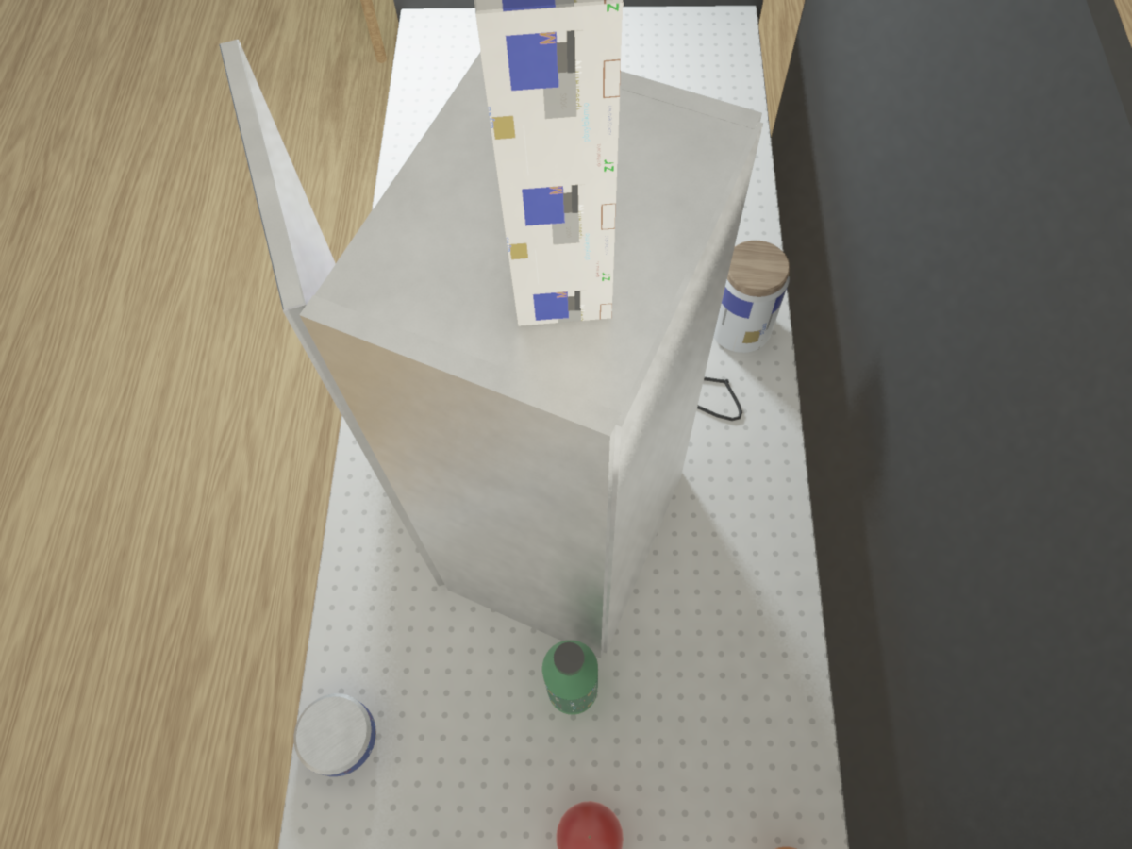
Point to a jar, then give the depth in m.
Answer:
(752, 295), 1.083 m

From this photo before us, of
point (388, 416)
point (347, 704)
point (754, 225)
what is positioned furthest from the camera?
point (754, 225)

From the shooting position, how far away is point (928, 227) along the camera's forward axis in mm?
944

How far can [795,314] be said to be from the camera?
5.148ft

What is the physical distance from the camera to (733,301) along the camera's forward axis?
1.105 m

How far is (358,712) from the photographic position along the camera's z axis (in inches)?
38.34

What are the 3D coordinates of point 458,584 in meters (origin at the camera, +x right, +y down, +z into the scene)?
(-0.123, 0.183, 1.010)

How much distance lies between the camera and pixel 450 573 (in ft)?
3.204

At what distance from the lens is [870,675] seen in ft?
3.724

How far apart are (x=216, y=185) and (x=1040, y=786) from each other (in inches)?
84.92

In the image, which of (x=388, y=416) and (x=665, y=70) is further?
(x=665, y=70)

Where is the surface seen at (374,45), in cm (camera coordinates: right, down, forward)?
(-50.7, -100.4, 233.9)

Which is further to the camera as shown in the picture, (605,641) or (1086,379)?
(605,641)

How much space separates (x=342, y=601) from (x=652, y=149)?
707mm

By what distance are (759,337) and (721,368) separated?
0.218 feet

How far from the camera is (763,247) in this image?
110.1 centimetres

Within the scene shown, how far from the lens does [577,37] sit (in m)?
0.340

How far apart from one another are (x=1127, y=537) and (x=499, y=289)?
0.447m

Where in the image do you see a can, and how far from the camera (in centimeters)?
[335, 735], 96.4 centimeters
